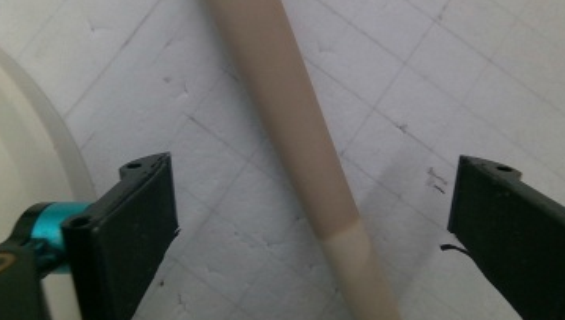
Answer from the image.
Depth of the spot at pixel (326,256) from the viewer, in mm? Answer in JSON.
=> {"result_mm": 102}
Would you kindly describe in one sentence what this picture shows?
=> A close view from a gripper's camera shows two open black jaws on either side of a long tan rod-like object, above a pale surface marked with grid lines, with part of a pale, round-edged object at the left.
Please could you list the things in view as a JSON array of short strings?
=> ["long tan rod-like object", "left black gripper jaw", "right black gripper jaw", "teal part beside the left jaw", "pale round-edged object", "pale surface with grid lines"]
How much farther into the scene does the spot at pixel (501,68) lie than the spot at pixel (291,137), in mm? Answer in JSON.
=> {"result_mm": 20}
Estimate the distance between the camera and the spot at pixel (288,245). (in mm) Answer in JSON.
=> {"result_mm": 110}
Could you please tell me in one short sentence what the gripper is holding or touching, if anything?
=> The gripper does not appear to be holding anything, as its jaws are open.
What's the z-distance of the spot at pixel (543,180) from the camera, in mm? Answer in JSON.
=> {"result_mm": 117}
